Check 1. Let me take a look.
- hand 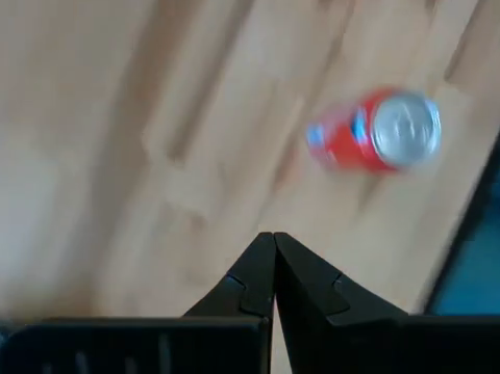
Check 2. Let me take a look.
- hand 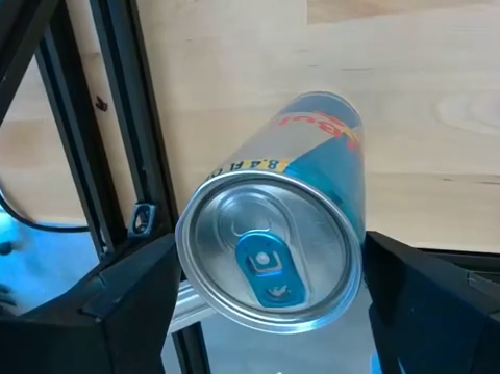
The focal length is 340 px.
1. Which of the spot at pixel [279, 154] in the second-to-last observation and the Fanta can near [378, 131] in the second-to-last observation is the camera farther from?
spot at pixel [279, 154] in the second-to-last observation
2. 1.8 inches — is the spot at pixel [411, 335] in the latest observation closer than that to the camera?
no
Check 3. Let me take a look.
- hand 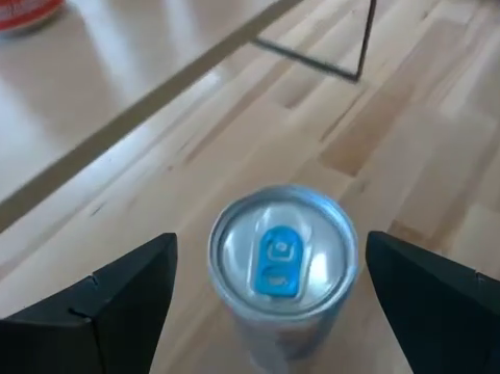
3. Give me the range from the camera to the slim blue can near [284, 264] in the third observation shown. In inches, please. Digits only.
4.3
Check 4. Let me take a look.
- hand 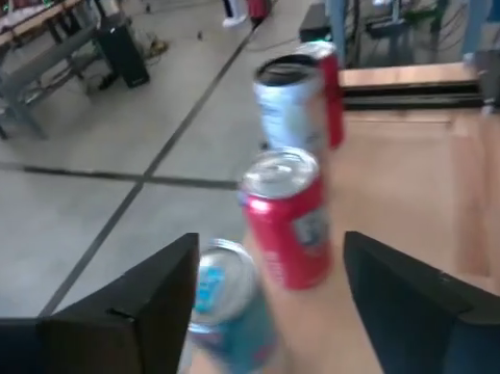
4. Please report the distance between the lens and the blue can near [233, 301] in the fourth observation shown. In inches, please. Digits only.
6.5
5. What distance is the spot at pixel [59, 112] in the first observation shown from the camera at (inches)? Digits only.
12.2
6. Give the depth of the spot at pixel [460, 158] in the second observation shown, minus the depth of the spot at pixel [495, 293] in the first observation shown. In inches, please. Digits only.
-8.7
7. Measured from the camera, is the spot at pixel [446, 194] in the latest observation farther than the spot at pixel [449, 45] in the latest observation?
no
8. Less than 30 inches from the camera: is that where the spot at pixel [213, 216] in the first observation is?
yes
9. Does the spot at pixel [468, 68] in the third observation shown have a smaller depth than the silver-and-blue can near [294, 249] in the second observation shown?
no
